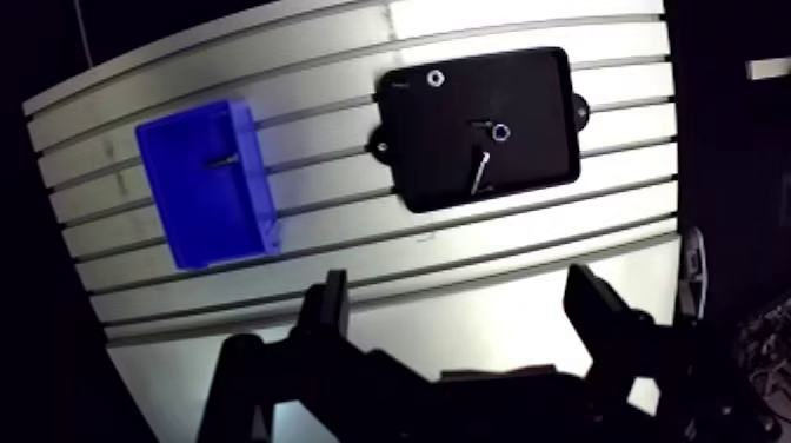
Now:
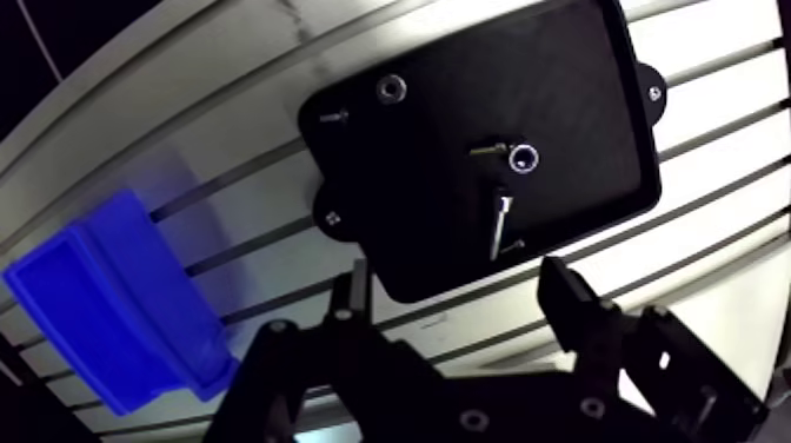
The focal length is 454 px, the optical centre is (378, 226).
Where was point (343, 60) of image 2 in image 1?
[412, 56]
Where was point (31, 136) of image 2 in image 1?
[174, 47]
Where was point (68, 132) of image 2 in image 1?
[210, 52]
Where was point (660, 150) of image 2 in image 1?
[583, 149]
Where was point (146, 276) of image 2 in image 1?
[249, 156]
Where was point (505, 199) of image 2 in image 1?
[485, 154]
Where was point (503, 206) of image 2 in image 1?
[483, 158]
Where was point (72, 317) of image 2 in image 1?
[167, 181]
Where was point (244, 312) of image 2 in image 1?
[296, 209]
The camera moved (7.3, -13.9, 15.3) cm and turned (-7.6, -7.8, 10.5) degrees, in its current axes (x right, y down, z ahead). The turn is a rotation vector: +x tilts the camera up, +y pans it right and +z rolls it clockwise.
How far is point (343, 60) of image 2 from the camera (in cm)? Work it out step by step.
In image 1: (412, 56)
Lens distortion: too large to triangulate
Depth ≈ 24.8 cm
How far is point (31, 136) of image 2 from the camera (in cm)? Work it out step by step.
In image 1: (174, 47)
Lens distortion: too large to triangulate
Depth ≈ 27.0 cm
